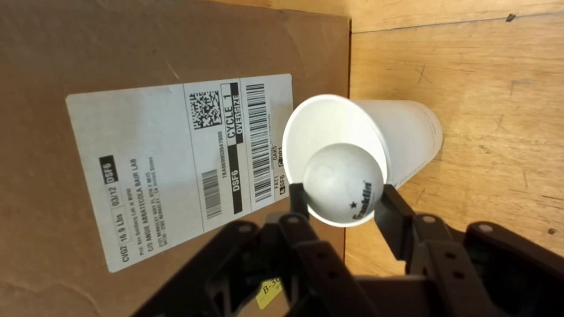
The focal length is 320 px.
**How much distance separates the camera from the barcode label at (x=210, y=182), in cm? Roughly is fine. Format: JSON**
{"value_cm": 22}

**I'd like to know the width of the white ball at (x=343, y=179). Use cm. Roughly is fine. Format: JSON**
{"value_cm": 4}

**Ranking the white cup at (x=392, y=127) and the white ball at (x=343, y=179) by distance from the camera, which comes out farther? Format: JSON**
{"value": "white cup"}

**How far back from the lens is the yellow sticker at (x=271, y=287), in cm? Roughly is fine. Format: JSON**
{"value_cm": 29}

